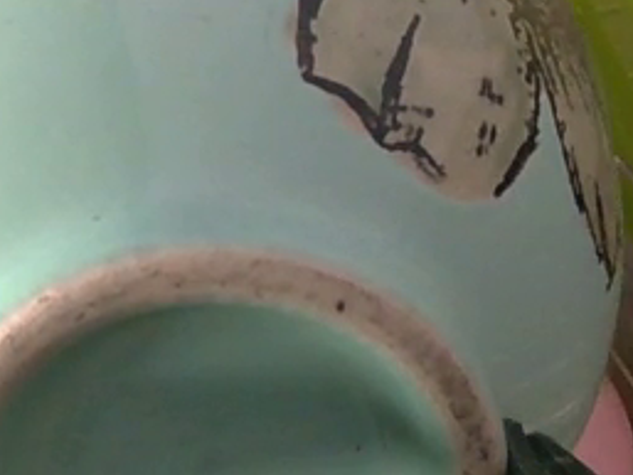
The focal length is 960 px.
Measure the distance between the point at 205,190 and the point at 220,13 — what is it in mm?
20

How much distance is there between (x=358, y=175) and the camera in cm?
9.3

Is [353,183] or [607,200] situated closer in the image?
[353,183]

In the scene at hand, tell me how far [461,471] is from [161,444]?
28 millimetres

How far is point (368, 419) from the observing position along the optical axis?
9.2 centimetres

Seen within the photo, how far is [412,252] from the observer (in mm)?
94

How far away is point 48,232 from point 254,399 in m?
0.024

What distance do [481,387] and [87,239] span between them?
3.8cm

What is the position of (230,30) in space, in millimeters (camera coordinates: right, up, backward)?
(-9, 21, -94)

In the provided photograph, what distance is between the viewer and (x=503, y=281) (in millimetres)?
102

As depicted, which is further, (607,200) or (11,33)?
(607,200)

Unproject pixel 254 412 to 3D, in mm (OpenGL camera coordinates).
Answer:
(-6, -16, -91)

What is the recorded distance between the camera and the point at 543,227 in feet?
0.352

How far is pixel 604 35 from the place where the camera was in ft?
0.756

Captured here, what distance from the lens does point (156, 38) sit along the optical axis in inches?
3.63

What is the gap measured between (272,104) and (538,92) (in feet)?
0.113

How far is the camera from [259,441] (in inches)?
3.65

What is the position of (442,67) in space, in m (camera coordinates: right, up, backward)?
(0.013, 0.018, -0.102)

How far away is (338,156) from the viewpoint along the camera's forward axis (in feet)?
0.304

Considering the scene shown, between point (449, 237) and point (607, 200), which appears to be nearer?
point (449, 237)
